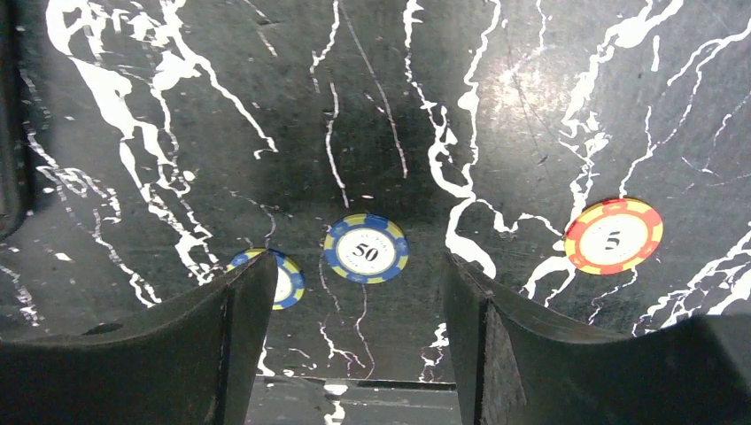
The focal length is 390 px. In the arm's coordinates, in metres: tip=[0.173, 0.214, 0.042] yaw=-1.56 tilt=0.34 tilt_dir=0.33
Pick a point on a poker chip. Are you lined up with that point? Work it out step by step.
Poker chip: at (366, 250)
Going straight down, the gripper lands at: (364, 221)
Offset right in the image ≈ 0.000 m
Offset up in the image ≈ -0.015 m
Image right, in the arm's axes = (cos(yaw), sin(yaw)) = (cos(-1.56), sin(-1.56)) = (0.011, -1.000)
Image up, in the arm's axes = (-sin(yaw), cos(yaw)) = (1.000, 0.011)
Move = offset right × image right + offset up × image up = 0.000 × (0.011, -1.000) + (-0.015) × (1.000, 0.011) = (-0.015, 0.000) m
Target = tip + move = (0.173, 0.214) + (-0.015, 0.000) = (0.158, 0.214) m
Length of the move = √((-0.015)² + 0.000²) = 0.015 m
Lined up (within 0.02 m)? 0.015 < 0.02, so yes
